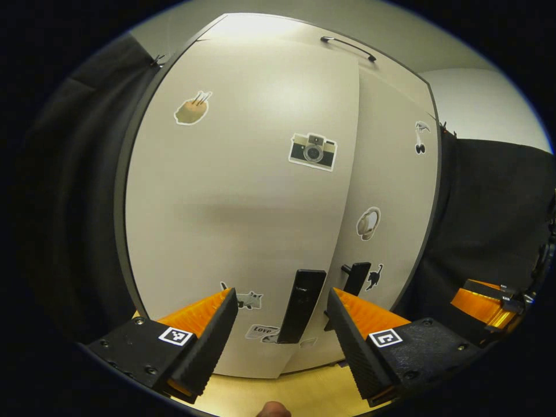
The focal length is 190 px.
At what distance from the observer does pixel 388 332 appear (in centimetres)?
5.9

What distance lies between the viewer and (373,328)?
7.3 centimetres

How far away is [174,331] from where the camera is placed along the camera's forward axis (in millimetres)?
62

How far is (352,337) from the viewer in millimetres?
70

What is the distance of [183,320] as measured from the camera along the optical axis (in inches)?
3.20

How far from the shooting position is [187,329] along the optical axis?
2.88 inches

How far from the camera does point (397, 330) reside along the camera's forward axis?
0.190ft

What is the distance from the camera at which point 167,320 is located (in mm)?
76
